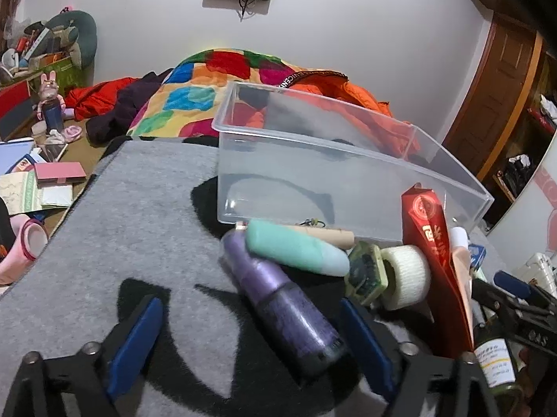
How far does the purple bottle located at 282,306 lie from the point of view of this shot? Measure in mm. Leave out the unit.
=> 106
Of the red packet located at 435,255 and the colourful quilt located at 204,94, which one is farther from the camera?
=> colourful quilt
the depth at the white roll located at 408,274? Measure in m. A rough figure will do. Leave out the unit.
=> 0.11
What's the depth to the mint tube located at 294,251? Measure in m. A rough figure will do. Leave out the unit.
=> 0.12
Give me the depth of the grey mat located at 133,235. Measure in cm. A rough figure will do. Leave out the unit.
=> 15
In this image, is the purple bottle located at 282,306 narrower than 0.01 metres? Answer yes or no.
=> No.
